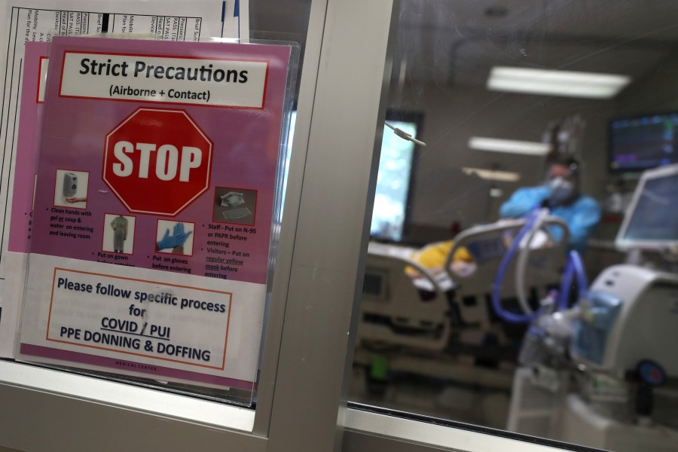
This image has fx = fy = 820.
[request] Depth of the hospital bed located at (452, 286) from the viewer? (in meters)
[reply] About 3.631 meters.
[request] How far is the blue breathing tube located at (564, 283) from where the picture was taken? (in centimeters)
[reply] Approximately 352.9 centimeters.
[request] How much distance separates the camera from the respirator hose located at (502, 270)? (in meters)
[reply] It's 3.586 meters away.
